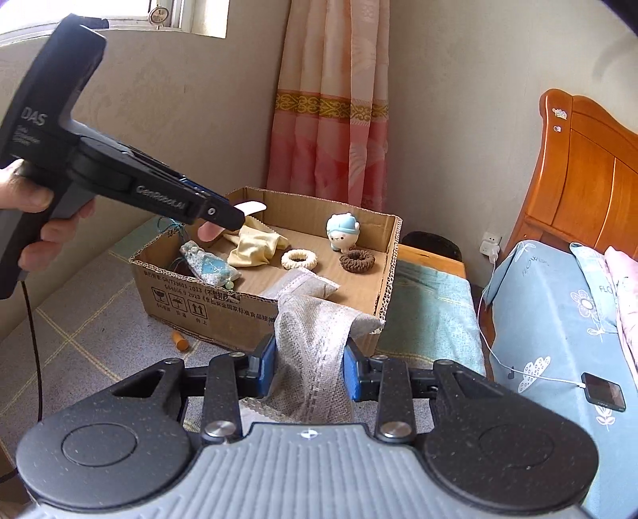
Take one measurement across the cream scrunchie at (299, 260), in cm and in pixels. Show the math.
True size ≈ 4.6 cm
Opposite edges: (281, 259), (317, 260)
Apparent size = √((317 − 281)² + (260 − 259)²) = 36 px
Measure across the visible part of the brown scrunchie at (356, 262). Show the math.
True size ≈ 4.8 cm
Opposite edges: (339, 261), (375, 261)
Apparent size = 375 − 339 = 36 px
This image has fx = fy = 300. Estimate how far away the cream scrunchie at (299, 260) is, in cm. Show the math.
Distance = focal length × true size / apparent size = 300 × 4.6 / 36 = 38.3 cm
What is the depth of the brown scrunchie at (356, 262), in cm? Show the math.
Distance = focal length × true size / apparent size = 300 × 4.8 / 36 = 40.0 cm
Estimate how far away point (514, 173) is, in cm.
94.8
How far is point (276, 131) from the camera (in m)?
0.818
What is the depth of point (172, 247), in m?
0.330
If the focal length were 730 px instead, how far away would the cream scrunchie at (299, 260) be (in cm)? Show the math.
Distance = focal length × true size / apparent size = 730 × 4.6 / 36 = 93.3 cm
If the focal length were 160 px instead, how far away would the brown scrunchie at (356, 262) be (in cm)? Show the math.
Distance = focal length × true size / apparent size = 160 × 4.8 / 36 = 21.3 cm
